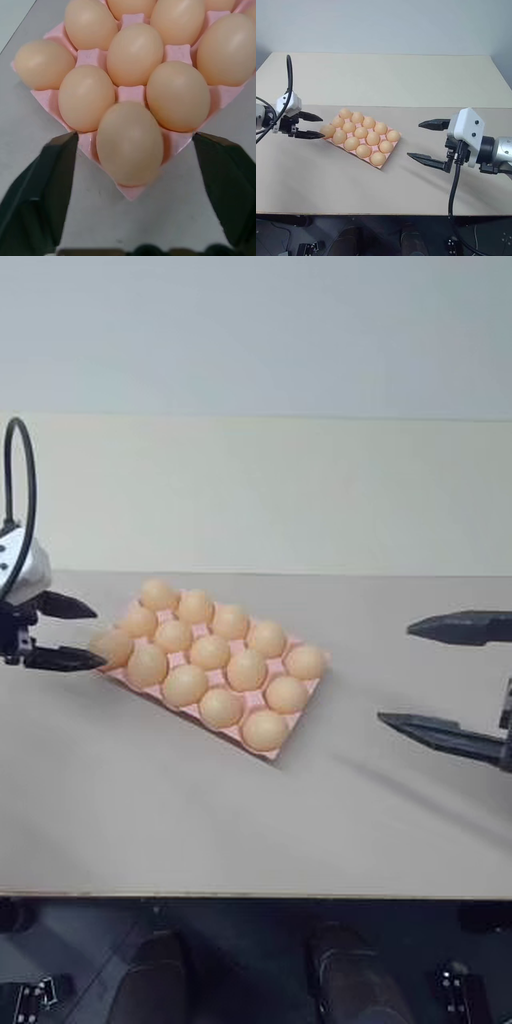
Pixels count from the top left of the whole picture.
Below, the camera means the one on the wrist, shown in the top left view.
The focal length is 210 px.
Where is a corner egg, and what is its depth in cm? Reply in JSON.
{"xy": [130, 143], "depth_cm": 10.2}
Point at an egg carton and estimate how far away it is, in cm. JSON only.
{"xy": [131, 94], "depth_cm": 13.3}
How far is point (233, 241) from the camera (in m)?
0.071
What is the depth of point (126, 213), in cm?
13.6
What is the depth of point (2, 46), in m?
0.205
